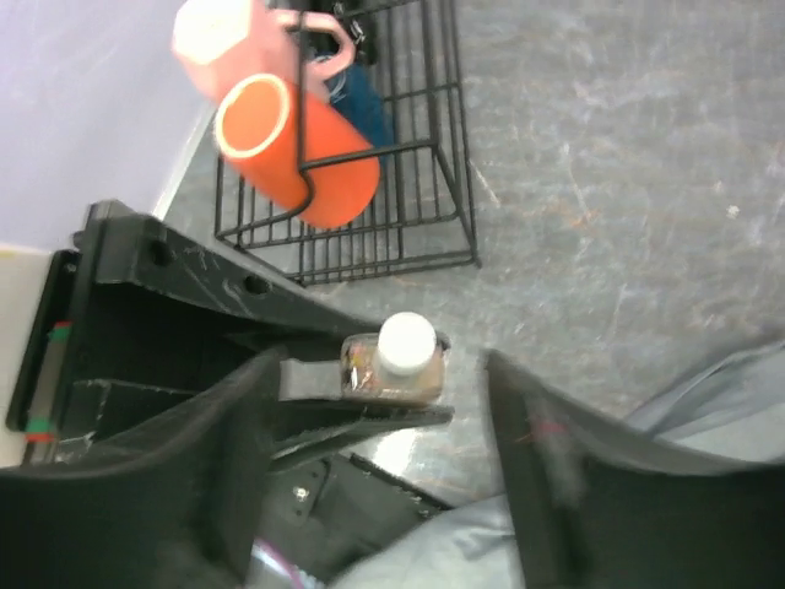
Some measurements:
Input: How far from the camera would you say the orange cup near 258,113 is?
Output: 0.299 metres
Input: teleop check: sideways distance from claw to the white cap near 407,336?
Output: 0.007 metres to the right
Input: Should the end effector go left or right so it's aligned with the orange cup near 258,113?
Output: left
